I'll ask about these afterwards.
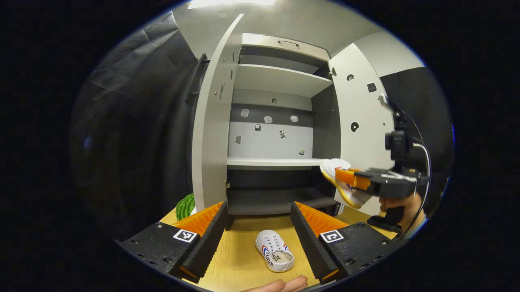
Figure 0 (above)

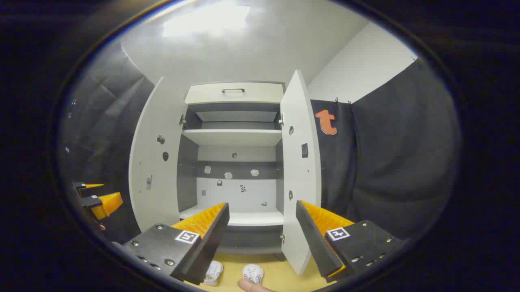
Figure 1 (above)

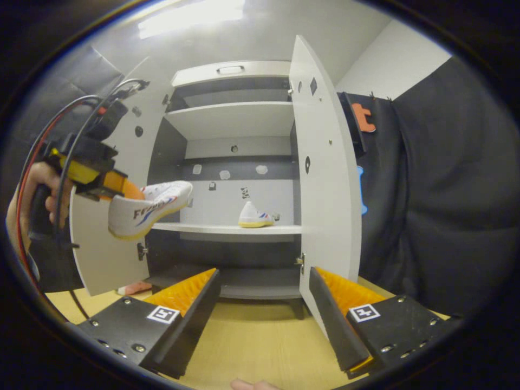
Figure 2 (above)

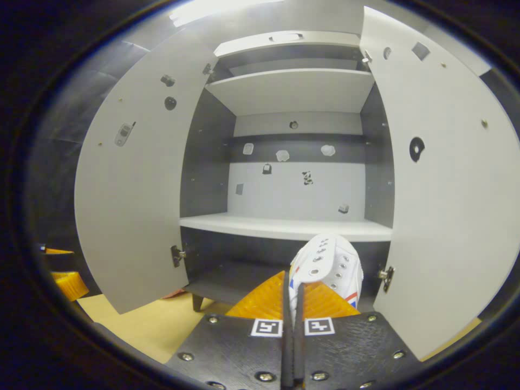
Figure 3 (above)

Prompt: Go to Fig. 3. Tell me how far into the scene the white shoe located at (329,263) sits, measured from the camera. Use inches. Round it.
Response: 5 in

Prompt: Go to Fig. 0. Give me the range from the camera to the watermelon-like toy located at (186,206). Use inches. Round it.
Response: 15 in

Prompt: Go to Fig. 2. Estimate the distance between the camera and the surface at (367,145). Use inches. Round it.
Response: 34 in

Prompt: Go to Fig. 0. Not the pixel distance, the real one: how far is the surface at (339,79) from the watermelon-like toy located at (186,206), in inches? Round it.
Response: 34 in

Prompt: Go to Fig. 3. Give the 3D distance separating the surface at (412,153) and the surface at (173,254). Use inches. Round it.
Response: 20 in

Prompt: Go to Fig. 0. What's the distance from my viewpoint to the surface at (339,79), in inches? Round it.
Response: 16 in

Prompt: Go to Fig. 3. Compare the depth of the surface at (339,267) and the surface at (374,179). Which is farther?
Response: the surface at (374,179)

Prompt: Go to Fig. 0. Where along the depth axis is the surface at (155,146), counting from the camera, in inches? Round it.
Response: 21 in

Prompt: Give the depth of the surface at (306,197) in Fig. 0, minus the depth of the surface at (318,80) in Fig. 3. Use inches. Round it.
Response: 5 in

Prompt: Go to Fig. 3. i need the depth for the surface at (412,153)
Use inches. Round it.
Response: 7 in

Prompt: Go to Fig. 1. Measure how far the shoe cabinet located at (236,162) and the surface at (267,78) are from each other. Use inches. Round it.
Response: 80 in

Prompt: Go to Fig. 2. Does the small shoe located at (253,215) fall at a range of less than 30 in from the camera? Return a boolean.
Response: true

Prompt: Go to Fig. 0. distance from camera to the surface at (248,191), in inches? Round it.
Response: 22 in

